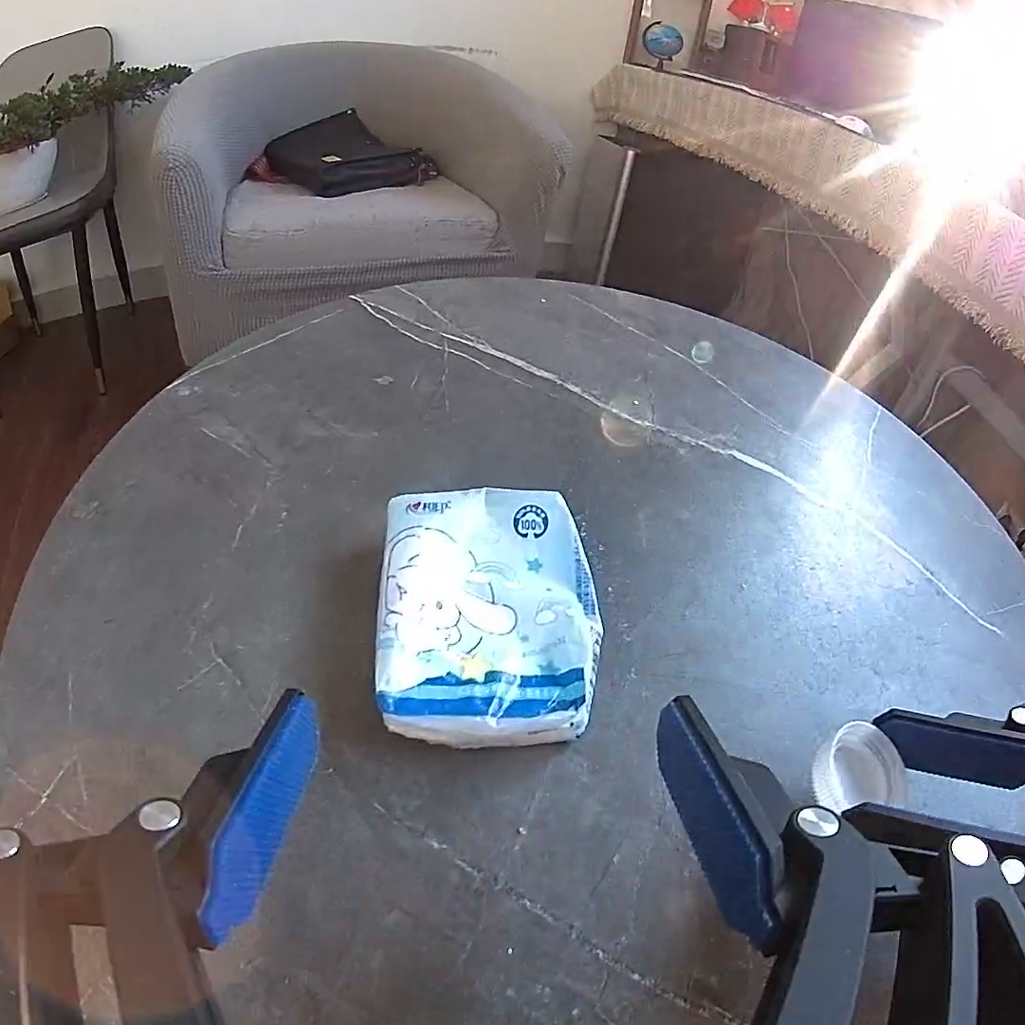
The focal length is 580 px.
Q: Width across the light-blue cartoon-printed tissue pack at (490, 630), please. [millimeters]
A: 60 millimeters
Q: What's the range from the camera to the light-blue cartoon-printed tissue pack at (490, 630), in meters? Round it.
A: 0.15 meters
